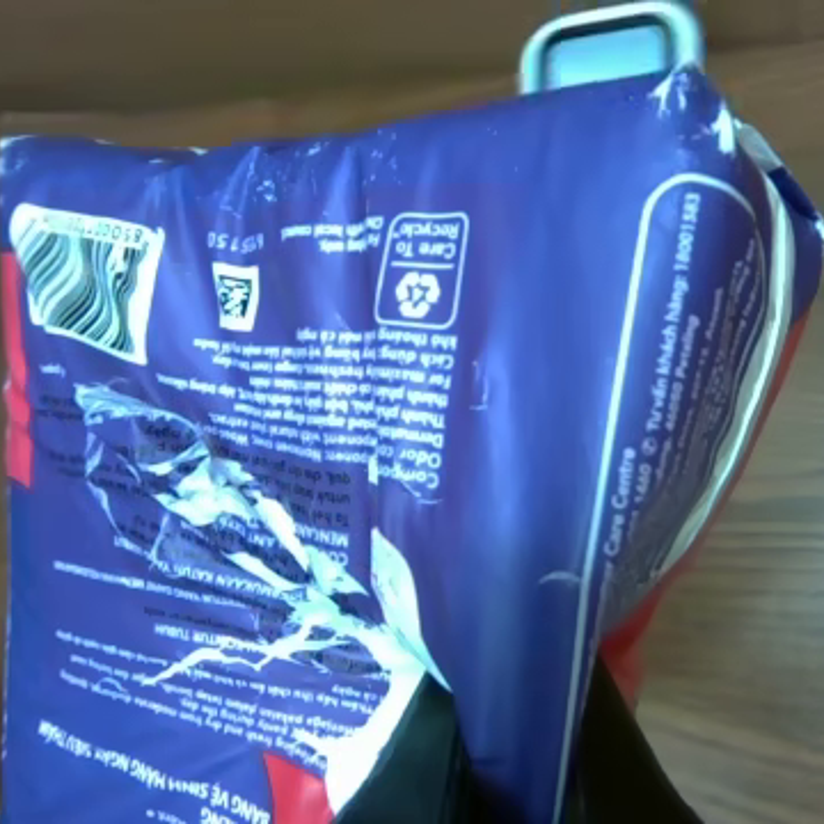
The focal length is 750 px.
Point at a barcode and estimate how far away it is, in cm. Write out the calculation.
Pixel: (85, 273)
Opposite edges: (71, 340), (91, 216)
Size in the image = √((91 - 71)² + (340 - 216)²) = 126 px
Physical size ≈ 1.8 cm
Depth = focal length × physical size / size in the image = 750 × 1.8 / 126 = 10.7 cm
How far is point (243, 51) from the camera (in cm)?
54.9
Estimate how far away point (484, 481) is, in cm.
7.2
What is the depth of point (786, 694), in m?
0.324
